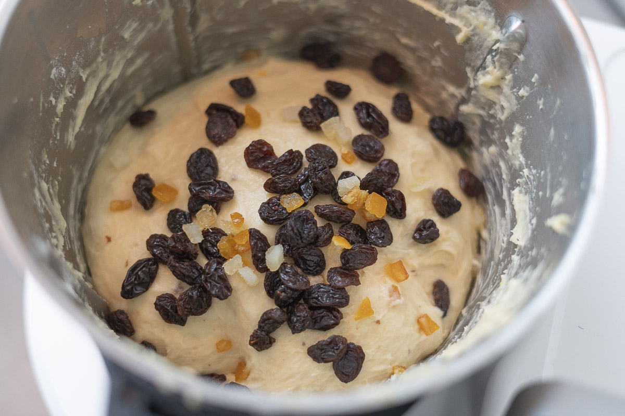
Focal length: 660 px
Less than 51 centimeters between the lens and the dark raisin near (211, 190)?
yes
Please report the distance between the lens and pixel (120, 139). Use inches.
9.5
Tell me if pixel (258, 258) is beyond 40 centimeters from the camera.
no
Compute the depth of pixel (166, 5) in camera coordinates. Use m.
0.225
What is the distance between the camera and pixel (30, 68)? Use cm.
19.0
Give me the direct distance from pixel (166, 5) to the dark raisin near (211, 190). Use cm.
6.6
